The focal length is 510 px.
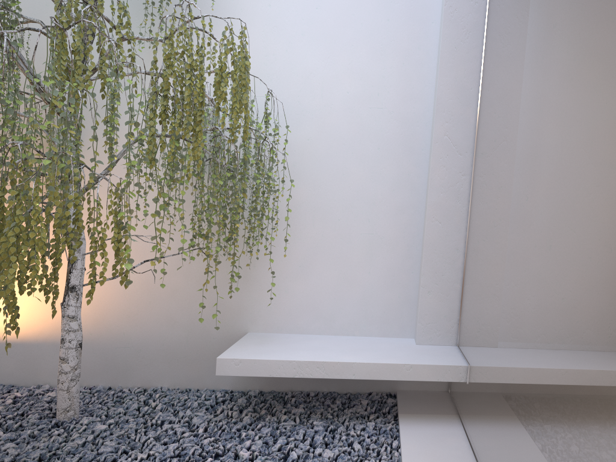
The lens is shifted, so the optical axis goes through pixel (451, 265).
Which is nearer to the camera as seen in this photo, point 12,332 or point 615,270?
point 615,270

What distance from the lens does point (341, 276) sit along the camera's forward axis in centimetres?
359

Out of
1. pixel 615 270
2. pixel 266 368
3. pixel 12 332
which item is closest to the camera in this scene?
pixel 615 270

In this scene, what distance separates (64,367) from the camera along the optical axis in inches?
112

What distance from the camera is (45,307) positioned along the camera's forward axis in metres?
3.36

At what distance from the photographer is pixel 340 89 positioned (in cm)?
349

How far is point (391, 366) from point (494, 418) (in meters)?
0.87

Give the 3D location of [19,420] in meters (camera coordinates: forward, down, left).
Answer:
(2.83, 0.87, 2.39)

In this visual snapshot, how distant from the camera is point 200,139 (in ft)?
7.77

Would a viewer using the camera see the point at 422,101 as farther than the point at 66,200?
Yes

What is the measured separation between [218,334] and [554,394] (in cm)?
273

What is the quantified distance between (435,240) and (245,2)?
2.04m

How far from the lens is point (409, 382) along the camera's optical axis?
372 cm

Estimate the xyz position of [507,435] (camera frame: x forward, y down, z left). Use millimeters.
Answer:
(2096, 704, -250)

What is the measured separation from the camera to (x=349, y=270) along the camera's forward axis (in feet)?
11.8

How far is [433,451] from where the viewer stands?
2.73 m

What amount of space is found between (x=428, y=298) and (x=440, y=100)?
4.41 ft

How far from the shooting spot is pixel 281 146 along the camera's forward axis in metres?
3.47

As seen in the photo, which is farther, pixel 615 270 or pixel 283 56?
pixel 283 56

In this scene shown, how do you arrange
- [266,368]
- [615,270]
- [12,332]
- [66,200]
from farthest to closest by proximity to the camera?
1. [12,332]
2. [266,368]
3. [66,200]
4. [615,270]

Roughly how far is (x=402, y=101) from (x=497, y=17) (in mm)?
874

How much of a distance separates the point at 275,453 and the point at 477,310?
4.31 ft

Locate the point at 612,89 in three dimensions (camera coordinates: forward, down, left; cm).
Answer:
(134, -46, -42)
